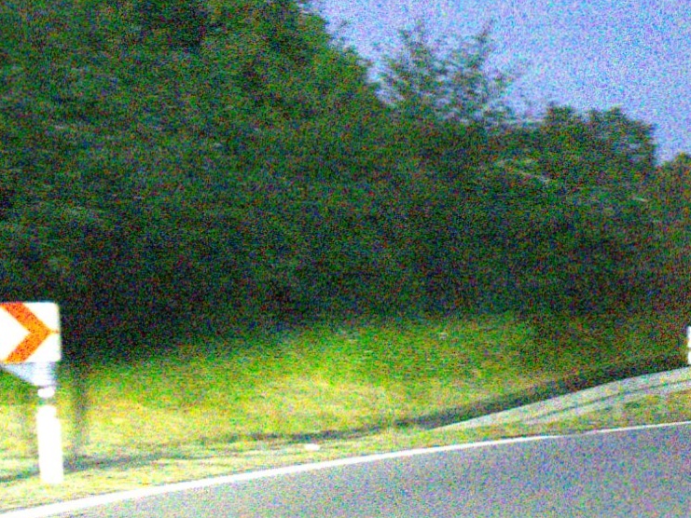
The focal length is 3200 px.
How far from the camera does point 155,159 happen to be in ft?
130

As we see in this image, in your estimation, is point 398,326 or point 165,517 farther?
point 398,326

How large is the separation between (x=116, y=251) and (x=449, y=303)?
36.5 feet

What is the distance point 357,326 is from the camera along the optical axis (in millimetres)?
47343

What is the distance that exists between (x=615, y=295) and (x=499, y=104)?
1260cm

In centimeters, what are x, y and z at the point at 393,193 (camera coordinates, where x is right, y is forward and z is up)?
(85, 5566, 114)

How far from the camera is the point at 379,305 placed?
158 ft

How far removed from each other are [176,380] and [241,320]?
1153mm

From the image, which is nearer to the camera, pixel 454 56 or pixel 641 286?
pixel 641 286

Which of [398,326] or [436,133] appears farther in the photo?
[436,133]

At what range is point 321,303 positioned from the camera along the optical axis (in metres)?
40.8

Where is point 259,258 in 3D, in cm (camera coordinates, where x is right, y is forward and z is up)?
(-109, 4073, 1)

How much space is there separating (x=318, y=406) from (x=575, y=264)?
11.4 meters

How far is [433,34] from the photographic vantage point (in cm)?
6628

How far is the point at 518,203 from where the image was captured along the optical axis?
55.9m

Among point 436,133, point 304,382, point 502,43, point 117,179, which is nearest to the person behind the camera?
point 117,179

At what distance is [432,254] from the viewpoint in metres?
55.5

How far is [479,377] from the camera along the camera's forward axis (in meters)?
50.6

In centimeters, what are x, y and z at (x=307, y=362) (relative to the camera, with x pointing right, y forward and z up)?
(-54, 4542, -147)

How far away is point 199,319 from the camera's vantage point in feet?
130

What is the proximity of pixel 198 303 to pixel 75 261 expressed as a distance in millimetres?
3239

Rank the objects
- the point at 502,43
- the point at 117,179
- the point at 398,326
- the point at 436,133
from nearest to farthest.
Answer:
1. the point at 117,179
2. the point at 398,326
3. the point at 436,133
4. the point at 502,43

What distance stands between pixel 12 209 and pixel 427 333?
1217cm
